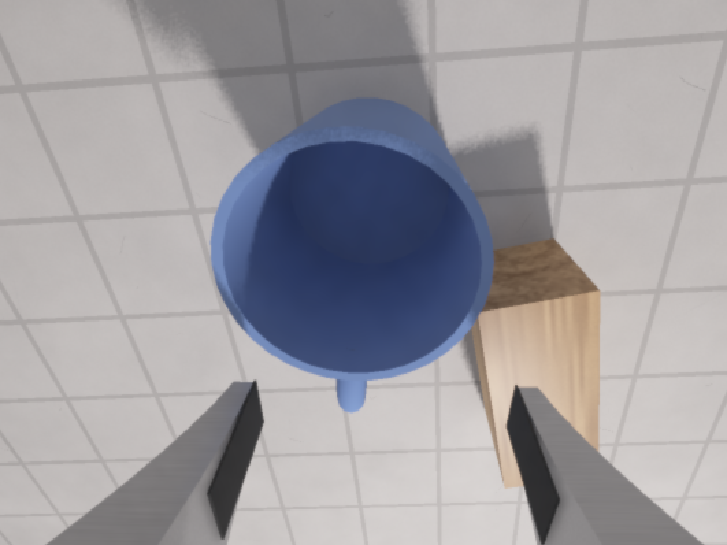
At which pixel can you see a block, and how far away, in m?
(538, 341), 0.146 m

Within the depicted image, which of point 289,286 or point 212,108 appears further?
point 212,108

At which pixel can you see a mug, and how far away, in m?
(353, 247), 0.181 m

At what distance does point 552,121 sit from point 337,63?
0.277 feet

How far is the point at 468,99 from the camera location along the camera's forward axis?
0.503 ft

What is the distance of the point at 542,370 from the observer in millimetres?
152

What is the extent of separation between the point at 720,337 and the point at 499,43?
18.0 centimetres

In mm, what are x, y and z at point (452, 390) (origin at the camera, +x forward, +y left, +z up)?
(220, -49, -65)

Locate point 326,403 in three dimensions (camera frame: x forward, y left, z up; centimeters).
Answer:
(23.0, 2.0, -7.4)

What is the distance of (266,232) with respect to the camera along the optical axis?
0.460 ft

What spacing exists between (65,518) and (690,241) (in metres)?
0.415

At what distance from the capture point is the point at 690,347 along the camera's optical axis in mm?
197

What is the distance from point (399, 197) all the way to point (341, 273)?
0.129 feet

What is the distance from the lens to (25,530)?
30.6 centimetres

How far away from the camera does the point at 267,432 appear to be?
244 millimetres

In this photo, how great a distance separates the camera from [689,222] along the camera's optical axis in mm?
168

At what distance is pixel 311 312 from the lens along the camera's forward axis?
5.51 inches
